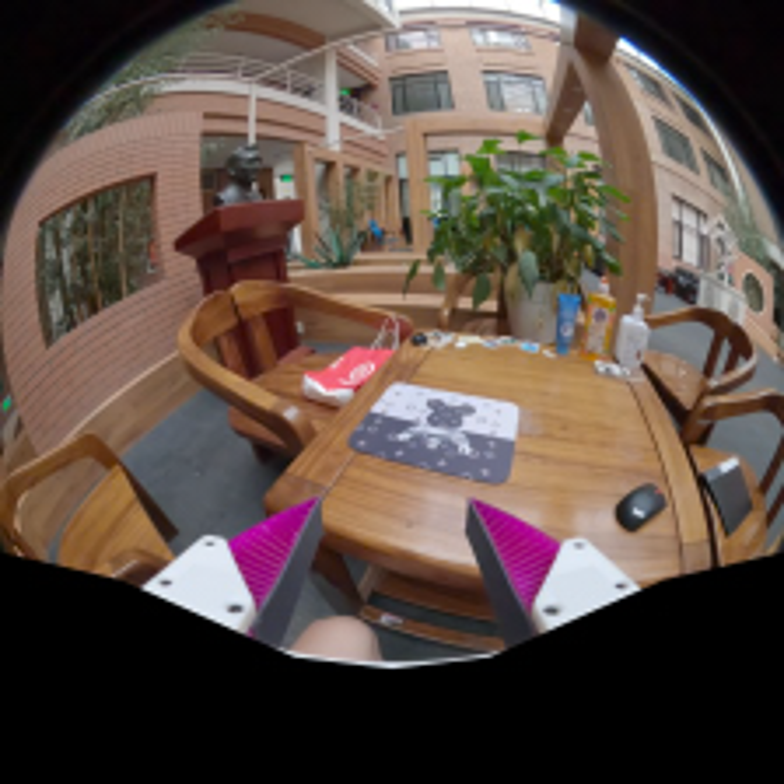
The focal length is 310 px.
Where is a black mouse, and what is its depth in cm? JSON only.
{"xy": [631, 509], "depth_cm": 28.0}
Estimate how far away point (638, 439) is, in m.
0.417
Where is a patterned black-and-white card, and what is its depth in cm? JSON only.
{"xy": [456, 435], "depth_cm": 48.0}
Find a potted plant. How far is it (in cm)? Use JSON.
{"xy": [537, 229], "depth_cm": 100.9}
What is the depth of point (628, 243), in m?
1.202
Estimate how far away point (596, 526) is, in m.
0.297
